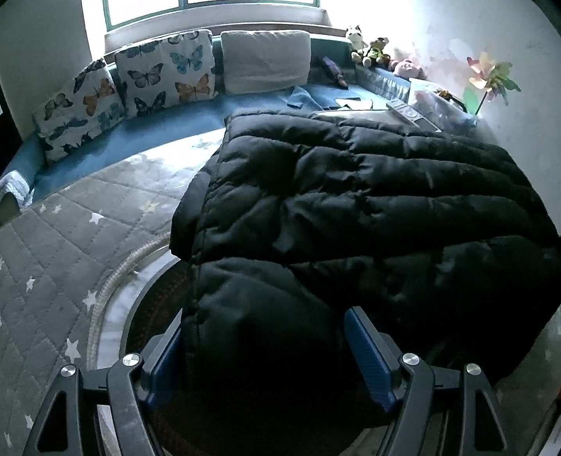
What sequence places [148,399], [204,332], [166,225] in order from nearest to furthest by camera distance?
[148,399] → [204,332] → [166,225]

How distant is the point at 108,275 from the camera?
0.717 ft

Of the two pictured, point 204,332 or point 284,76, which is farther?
point 284,76

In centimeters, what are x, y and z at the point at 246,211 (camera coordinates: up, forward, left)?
(1.0, 14.2, 2.0)

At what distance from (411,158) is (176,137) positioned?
1.171m

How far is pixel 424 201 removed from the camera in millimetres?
172

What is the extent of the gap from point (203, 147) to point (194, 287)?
1.029 ft

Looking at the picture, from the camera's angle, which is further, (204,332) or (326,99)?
(326,99)

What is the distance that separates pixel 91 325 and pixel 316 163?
270 millimetres

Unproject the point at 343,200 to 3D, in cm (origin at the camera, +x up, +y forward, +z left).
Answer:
(1.9, 15.8, -4.2)

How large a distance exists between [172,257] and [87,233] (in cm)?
15.4

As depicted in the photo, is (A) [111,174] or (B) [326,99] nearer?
(A) [111,174]

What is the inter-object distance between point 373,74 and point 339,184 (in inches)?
74.08

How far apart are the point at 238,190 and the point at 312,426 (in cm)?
15.4

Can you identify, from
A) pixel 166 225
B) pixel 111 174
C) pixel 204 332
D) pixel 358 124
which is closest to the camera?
pixel 204 332

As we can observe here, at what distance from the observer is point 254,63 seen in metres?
1.348

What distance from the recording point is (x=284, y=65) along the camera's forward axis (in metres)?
1.397

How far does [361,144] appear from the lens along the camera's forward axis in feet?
0.641

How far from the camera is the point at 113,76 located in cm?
109.1

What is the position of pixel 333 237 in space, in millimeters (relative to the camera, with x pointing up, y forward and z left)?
(-5, 146, -33)

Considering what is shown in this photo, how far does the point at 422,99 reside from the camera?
112.0 centimetres

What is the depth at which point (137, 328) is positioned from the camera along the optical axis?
0.187m

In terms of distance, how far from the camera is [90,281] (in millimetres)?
212
